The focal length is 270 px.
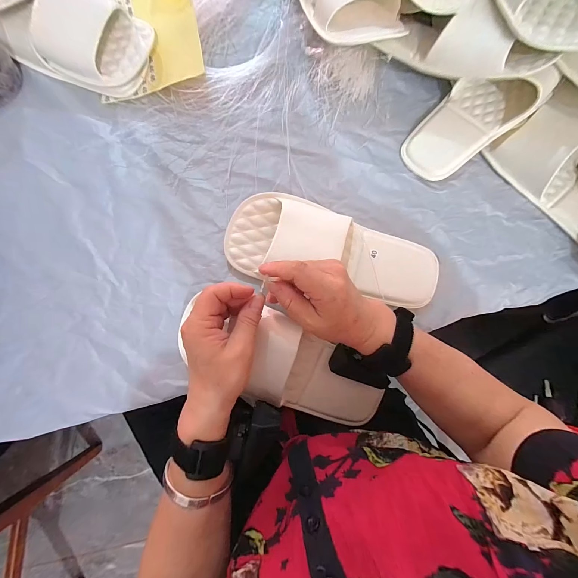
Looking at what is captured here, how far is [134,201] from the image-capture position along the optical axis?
36.1 cm

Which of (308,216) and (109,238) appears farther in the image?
(109,238)

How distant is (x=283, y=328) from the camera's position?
0.282m

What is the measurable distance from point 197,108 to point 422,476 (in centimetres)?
47.3

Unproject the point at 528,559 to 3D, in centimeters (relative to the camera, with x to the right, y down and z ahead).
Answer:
(12.1, 13.6, 13.7)

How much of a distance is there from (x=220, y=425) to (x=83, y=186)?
0.361 m

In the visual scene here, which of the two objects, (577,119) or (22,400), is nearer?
(22,400)

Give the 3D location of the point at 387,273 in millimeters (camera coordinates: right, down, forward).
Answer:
(127, -19, 349)

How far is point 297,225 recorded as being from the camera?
316mm

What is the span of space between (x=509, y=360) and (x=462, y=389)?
47.1 centimetres

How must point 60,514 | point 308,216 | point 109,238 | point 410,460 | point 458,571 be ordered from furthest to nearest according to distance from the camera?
point 60,514 → point 109,238 → point 308,216 → point 410,460 → point 458,571

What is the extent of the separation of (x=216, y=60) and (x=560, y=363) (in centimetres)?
86.8

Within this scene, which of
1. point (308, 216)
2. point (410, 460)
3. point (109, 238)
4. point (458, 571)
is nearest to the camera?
point (458, 571)

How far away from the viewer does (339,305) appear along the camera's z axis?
237mm

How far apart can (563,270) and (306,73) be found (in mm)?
462

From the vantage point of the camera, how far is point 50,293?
1.106 ft

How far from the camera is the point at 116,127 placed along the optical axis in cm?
37.4

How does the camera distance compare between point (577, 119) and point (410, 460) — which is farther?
point (577, 119)

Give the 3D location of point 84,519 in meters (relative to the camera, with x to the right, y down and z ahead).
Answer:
(-0.695, 0.787, 0.924)

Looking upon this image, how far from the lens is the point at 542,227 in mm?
383

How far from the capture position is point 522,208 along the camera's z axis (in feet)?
1.264

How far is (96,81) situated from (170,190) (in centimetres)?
17.4

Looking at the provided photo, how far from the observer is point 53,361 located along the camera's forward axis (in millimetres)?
326
